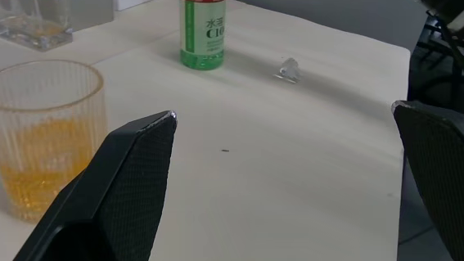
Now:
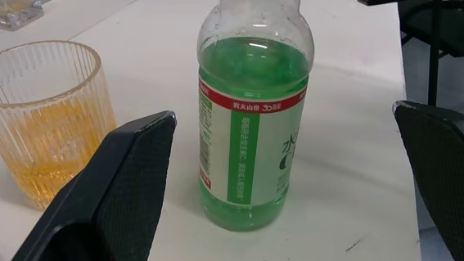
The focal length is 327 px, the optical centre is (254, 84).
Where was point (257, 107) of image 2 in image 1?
moved
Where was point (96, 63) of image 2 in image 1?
[99, 84]
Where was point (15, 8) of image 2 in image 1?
[49, 32]
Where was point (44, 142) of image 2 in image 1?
[35, 150]
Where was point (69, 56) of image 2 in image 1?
[78, 76]
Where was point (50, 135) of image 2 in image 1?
[42, 144]
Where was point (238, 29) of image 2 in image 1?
moved
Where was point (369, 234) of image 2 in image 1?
out of view
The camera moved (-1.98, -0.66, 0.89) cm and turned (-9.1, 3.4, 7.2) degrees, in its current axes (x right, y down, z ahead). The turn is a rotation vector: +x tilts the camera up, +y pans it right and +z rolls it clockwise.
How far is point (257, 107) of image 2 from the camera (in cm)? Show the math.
Same point in image 1: it moved, so can't triangulate
Depth ≈ 16.2 cm
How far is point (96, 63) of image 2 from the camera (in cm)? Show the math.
Same point in image 1: (99, 84)
Lens distortion: small
With the camera's turn undone = (99, 84) rotated by (9.1, -3.4, -7.2) degrees = (71, 53)
Shift in x = 71 - 96 = -25 px
Pixels from centre = 71 - 254 = -183 px
Depth = (focal length · move right - pixels from centre · move ahead) / shift = (327 · (-1.98) - (-183) · 0.89) / (-25) = (-647.46 - (-162.87)) / (-25) = -484.59 / (-25) = 19.4 cm
